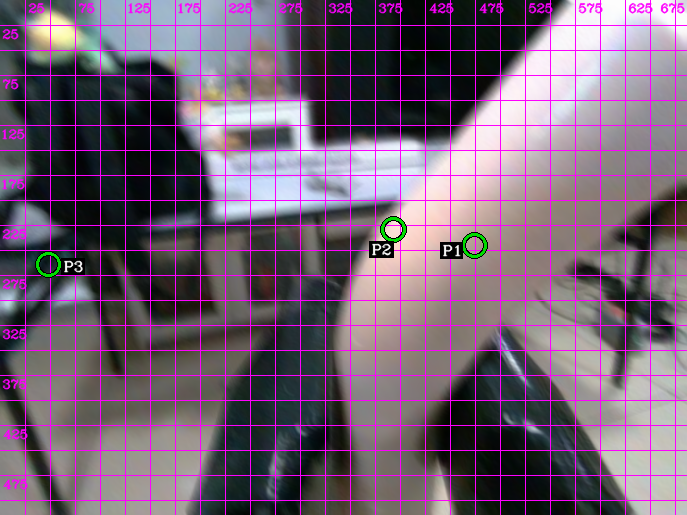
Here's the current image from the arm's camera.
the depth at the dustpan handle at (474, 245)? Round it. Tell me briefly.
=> Close to 2 in.
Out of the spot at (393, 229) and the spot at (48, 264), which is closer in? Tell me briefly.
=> The spot at (393, 229), by the look of it.
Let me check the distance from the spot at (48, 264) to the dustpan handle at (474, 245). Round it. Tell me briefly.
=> 39 in or so.
